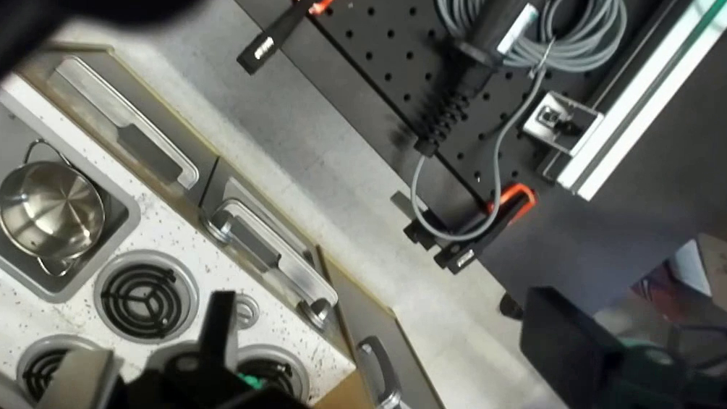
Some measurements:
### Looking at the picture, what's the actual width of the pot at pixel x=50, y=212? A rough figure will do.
around 13 centimeters

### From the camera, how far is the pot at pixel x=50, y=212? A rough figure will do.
around 65 centimeters

